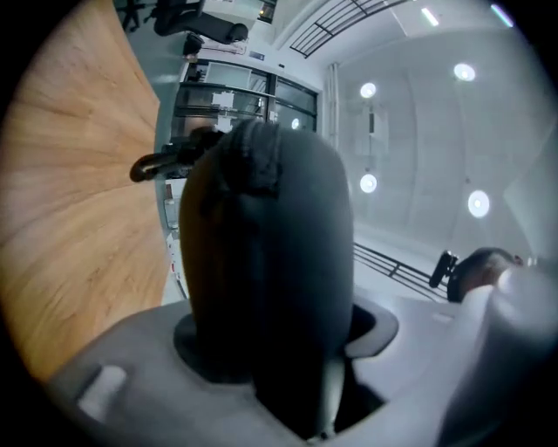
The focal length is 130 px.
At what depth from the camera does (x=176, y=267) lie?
7.957 feet

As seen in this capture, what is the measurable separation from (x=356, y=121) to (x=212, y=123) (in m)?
3.97

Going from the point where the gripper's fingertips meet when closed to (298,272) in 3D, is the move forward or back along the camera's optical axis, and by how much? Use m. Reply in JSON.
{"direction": "back", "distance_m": 0.049}

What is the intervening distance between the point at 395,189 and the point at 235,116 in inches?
176.11

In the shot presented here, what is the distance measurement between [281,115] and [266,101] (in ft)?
1.88

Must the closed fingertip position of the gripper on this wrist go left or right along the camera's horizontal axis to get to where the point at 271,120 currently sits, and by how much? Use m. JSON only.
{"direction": "left", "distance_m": 0.394}

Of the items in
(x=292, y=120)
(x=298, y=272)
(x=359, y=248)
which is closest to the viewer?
(x=298, y=272)

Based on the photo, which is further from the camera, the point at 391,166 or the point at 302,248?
the point at 391,166

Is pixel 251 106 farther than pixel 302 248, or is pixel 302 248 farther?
pixel 251 106

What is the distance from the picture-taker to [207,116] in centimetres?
226.7

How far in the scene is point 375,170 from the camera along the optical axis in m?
3.16

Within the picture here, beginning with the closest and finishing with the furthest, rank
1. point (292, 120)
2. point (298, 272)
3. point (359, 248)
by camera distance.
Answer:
point (298, 272) < point (359, 248) < point (292, 120)

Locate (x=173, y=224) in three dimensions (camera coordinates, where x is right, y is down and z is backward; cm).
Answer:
(-238.1, 5.9, -230.4)

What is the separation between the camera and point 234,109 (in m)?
2.51

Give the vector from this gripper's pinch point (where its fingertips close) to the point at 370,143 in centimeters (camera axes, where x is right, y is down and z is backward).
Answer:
(241.2, -228.9, -292.2)

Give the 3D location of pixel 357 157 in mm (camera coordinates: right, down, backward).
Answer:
(2164, -1965, -3486)

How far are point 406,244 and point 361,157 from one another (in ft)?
9.04

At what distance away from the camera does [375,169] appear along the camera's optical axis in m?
3.15

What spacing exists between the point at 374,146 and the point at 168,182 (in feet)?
16.97

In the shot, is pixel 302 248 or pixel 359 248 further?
pixel 359 248

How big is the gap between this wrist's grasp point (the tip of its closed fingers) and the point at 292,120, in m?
4.54

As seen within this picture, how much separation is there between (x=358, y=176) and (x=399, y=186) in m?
1.22

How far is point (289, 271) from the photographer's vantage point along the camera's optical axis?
6.0cm

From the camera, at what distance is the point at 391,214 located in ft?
9.83

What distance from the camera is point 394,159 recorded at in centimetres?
267.3

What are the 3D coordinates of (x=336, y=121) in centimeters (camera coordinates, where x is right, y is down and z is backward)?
(155.2, -305.3, -328.1)

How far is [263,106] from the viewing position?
9.267 feet
